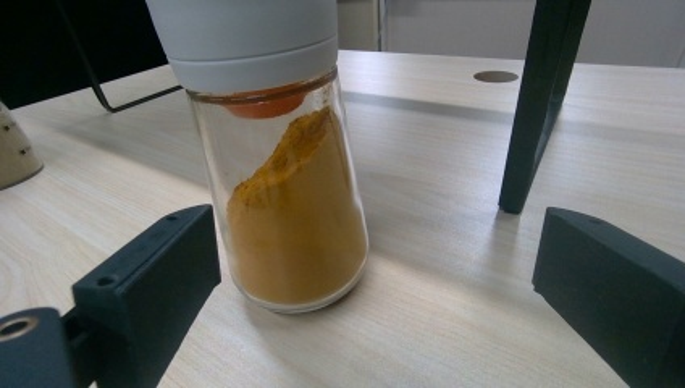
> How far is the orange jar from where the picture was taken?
About 0.130 m.
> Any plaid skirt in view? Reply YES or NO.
NO.
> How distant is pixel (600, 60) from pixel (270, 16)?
About 1.582 m.
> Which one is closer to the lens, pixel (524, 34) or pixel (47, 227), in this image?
Pixel (47, 227).
